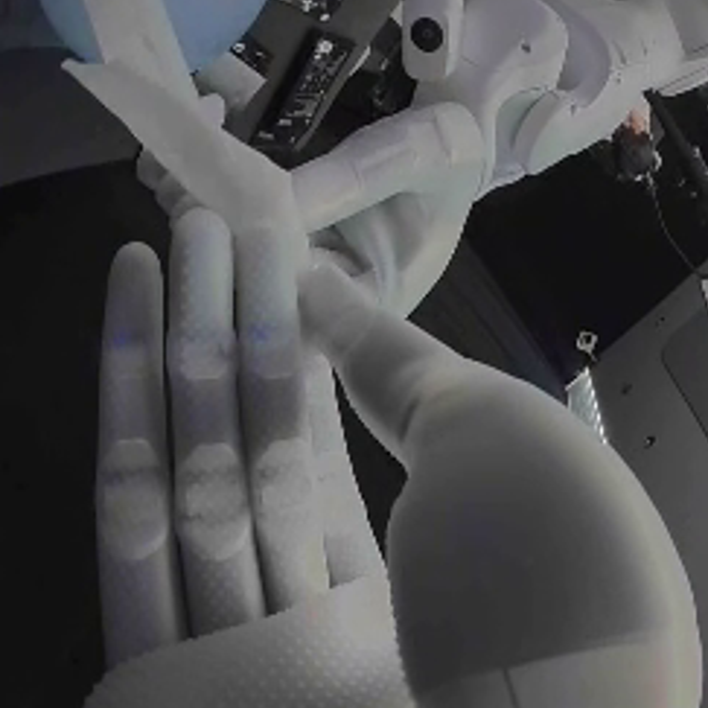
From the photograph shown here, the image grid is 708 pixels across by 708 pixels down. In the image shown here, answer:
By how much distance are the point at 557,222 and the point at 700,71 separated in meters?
2.383

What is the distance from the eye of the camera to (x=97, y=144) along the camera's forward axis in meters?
0.380

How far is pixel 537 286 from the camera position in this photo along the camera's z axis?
2549 millimetres

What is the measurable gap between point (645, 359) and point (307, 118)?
2408mm

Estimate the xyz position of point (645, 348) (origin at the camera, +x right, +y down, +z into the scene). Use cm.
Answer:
(192.1, -7.1, 212.8)

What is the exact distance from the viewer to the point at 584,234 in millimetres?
2391

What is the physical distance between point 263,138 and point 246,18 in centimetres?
44.2

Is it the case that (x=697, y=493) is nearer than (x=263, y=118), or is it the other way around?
(x=263, y=118)

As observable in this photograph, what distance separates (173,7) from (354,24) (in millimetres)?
526

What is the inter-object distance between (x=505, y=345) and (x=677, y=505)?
1.131 m

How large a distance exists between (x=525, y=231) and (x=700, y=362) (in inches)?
52.44

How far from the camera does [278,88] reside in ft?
1.956

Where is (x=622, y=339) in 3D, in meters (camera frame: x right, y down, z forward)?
(1.943, -0.123, 2.415)

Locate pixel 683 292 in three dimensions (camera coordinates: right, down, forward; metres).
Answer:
(2.286, -0.405, 2.112)

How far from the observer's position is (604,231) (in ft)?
7.708

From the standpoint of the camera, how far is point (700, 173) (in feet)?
1.544

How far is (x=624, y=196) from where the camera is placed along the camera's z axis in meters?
2.235

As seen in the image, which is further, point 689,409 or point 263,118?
point 689,409

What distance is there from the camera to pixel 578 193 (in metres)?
2.339

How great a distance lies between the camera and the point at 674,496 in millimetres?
1308
